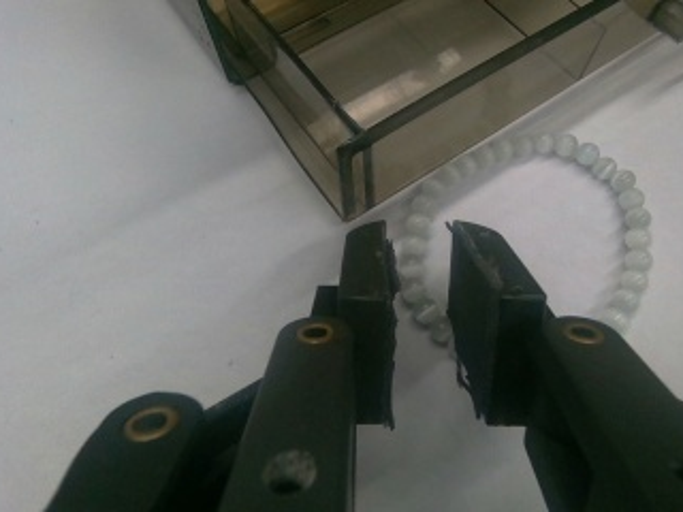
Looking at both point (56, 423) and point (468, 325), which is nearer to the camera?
point (468, 325)

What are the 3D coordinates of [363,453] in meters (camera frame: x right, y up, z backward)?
(0.005, -0.042, -0.098)

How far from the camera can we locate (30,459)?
10.4cm

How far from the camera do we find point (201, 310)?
11.4cm

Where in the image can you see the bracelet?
(620, 199)

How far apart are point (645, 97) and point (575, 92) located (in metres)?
0.021

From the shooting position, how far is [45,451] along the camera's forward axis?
104mm

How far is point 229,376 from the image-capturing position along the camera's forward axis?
0.107m

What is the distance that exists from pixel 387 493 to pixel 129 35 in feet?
0.507

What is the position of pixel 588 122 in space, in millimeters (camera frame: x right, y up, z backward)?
(70, 38, -126)

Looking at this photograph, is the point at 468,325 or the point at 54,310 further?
the point at 54,310

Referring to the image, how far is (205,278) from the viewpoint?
117mm

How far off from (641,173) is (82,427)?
15.1 centimetres

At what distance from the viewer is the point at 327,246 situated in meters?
0.118

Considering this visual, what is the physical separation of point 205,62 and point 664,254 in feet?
0.461

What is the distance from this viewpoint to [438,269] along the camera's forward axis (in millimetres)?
111

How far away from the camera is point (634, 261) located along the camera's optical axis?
109mm

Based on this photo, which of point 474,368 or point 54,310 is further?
point 54,310
